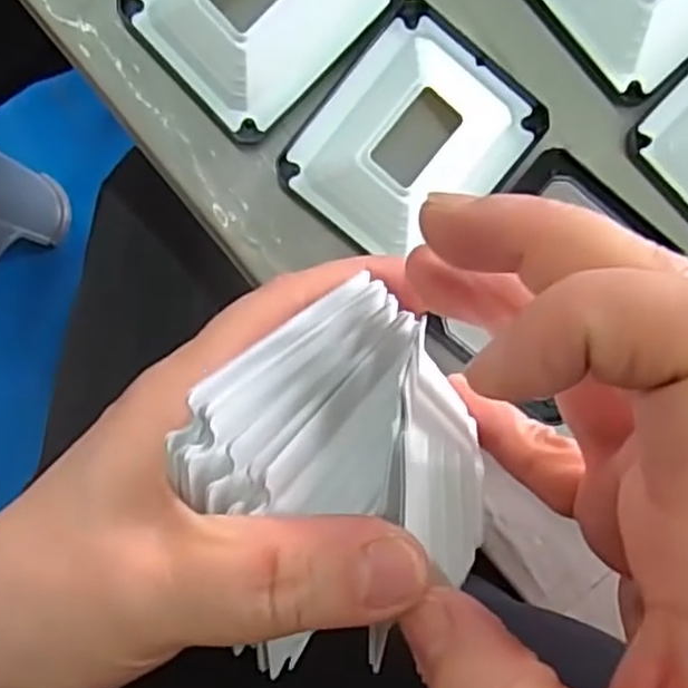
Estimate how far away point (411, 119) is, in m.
0.254
